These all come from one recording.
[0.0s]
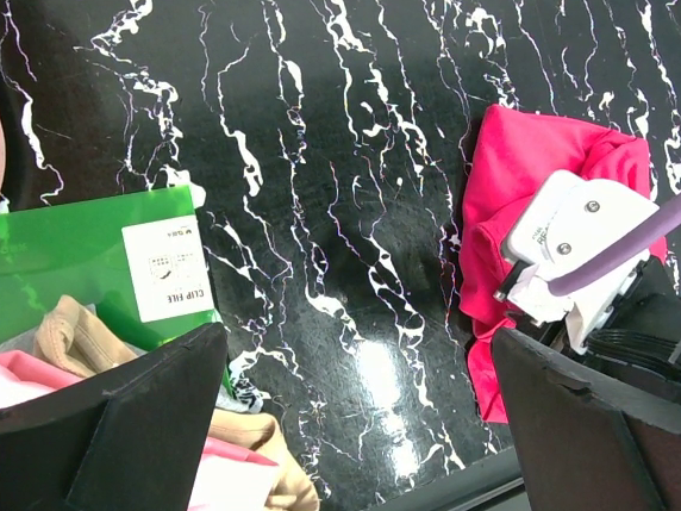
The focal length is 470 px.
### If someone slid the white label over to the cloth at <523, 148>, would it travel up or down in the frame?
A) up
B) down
A) up

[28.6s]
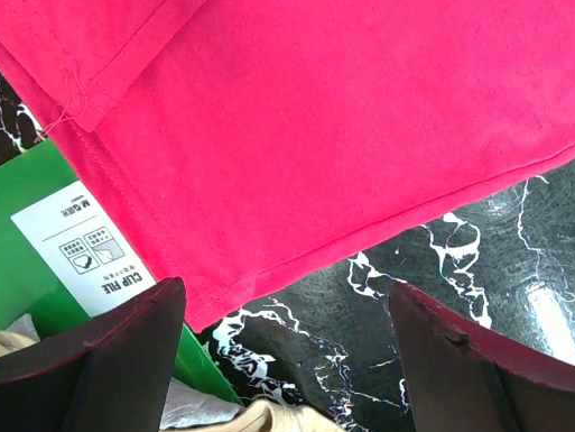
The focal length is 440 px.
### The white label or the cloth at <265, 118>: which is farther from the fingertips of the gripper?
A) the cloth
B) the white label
B) the white label

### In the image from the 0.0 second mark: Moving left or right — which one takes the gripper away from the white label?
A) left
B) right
B) right

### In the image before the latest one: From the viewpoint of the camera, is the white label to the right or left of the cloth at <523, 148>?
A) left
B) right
A) left

